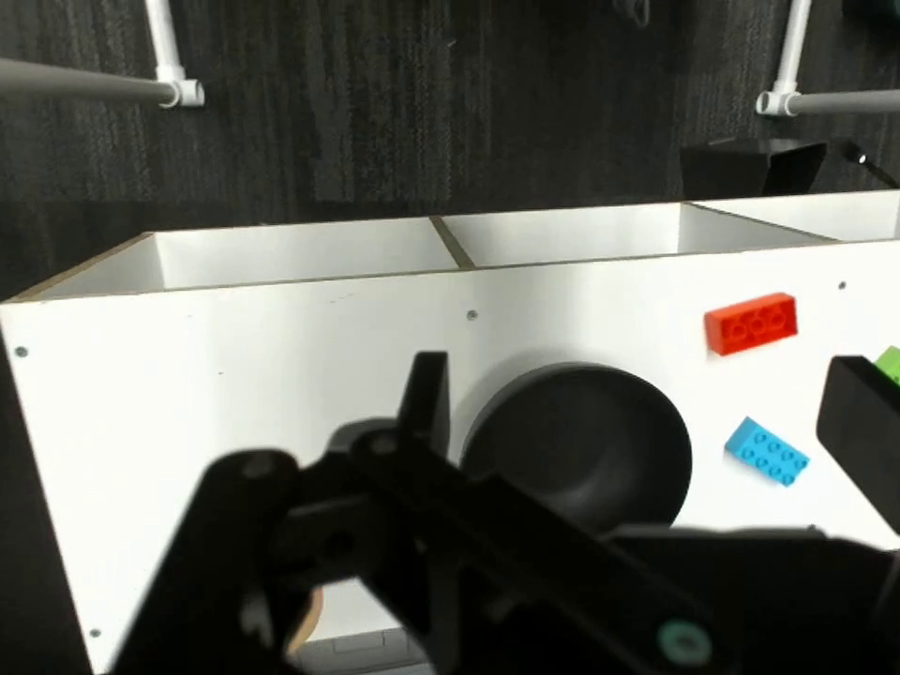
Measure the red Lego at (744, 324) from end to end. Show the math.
Actual span: about 7.3 cm
Edge pixels: (705, 336), (795, 311)
Span in pixels = sqrt((795 - 705)^2 + (336 - 311)^2) = 93 px
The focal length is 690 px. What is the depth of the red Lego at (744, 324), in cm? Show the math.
Depth = focal length * actual span / span in pixels = 690 * 7.3 / 93 = 54.2 cm
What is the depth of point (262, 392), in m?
0.497
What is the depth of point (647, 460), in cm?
53.5
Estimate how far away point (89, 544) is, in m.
0.508
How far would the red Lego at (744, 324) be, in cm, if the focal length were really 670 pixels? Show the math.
Depth = focal length * actual span / span in pixels = 670 * 7.3 / 93 = 52.6 cm
